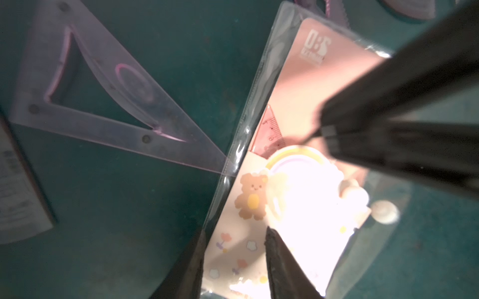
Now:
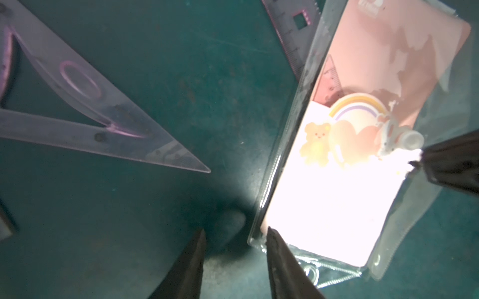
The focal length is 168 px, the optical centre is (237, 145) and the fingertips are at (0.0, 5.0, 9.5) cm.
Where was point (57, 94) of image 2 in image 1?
[109, 94]
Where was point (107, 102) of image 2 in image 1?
[157, 106]
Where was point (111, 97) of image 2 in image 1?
[161, 102]
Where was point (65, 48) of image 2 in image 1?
[123, 51]
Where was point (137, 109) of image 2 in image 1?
[184, 115]
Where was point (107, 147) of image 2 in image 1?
[153, 148]
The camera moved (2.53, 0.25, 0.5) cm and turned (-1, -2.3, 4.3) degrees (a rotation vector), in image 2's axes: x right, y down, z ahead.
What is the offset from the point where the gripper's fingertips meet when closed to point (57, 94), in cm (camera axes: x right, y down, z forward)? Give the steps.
Match in image 1: (109, 94)
Lens distortion: small
Corrected for the turn = (109, 94) rotated by (1, 2.3, -4.3) degrees = (115, 102)
Shift in x = 115 − 57 = 58 px
Pixels from centre = 115 − 237 = -122 px
Depth = (focal length × move right − pixels from centre × move ahead) ÷ shift = (168 × 2.53 − (-122) × 0.5) ÷ 58 = (425.04 − (-61)) ÷ 58 = 486.04 ÷ 58 = 8.4 cm
Right of the camera = (x − centre x) × depth ÷ focal length = (57 − 237) × 8.4 ÷ 168 = -9.0 cm
Down from the camera = (y − centre y) × depth ÷ focal length = (94 − 145) × 8.4 ÷ 168 = -2.6 cm
Offset = (right, down, depth) − fingertips = (-9.0, -2.6, 8.4) − (0.0, 5.0, 9.5) = (-9.0, -7.6, -1.1) cm
Between the fingers? no
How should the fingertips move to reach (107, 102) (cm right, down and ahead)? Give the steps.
Match in image 1: (157, 106)
Lens distortion: small
Corrected for the turn = (157, 106) rotated by (1, 2.3, -4.3) degrees = (162, 109)
Shift in x = 162 − 107 = 55 px
Pixels from centre = 162 − 237 = -75 px
Depth = (focal length × move right − pixels from centre × move ahead) ÷ shift = (168 × 2.53 − (-75) × 0.5) ÷ 55 = (425.04 − (-37.5)) ÷ 55 = 462.54 ÷ 55 = 8.4 cm
Right of the camera = (x − centre x) × depth ÷ focal length = (107 − 237) × 8.4 ÷ 168 = -6.5 cm
Down from the camera = (y − centre y) × depth ÷ focal length = (102 − 145) × 8.4 ÷ 168 = -2.1 cm
Offset = (right, down, depth) − fingertips = (-6.5, -2.1, 8.4) − (0.0, 5.0, 9.5) = (-6.5, -7.1, -1.1) cm
Between the fingers? no
